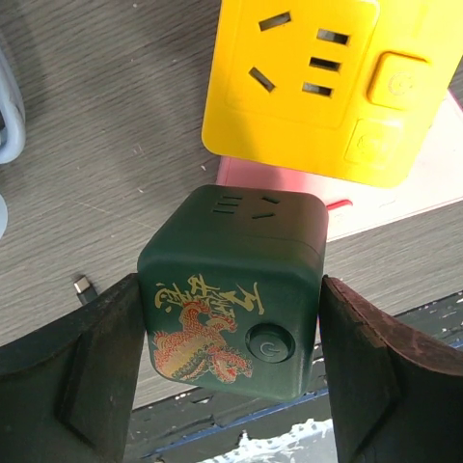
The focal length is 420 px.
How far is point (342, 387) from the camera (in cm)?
10.9
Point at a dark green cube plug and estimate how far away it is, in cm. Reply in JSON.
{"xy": [230, 260], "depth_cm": 11.9}
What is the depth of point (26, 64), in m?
0.171
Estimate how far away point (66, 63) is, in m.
0.174
